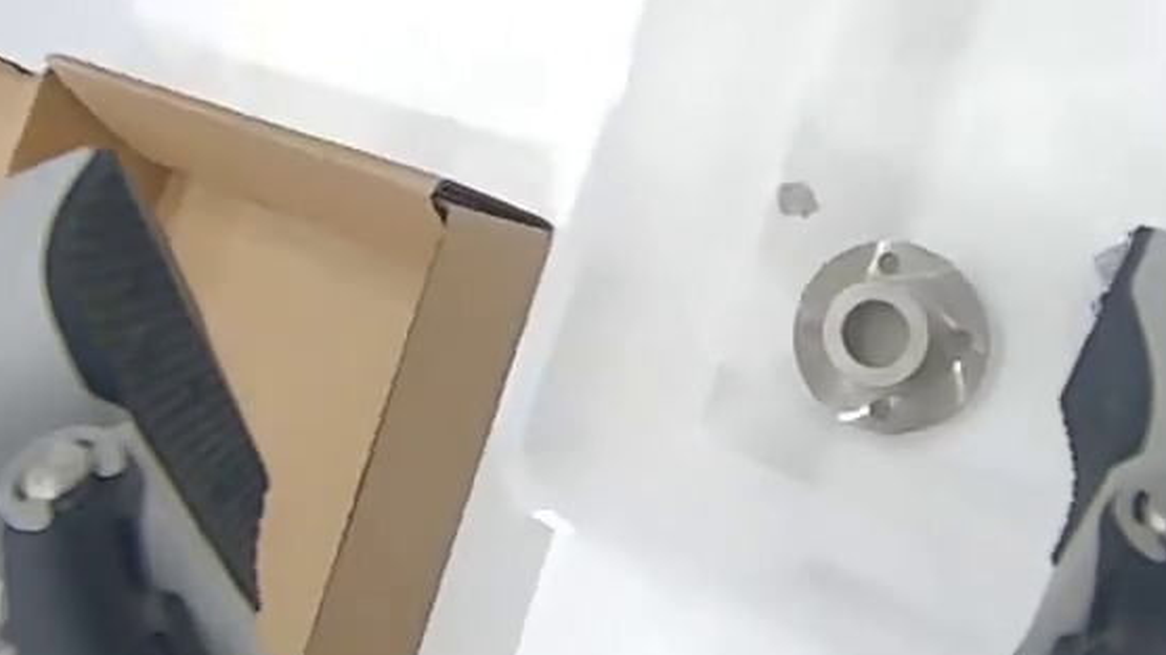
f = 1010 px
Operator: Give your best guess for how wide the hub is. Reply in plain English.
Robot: About 5.5 cm.
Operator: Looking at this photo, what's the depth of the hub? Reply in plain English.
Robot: Looks like 28.8 cm.
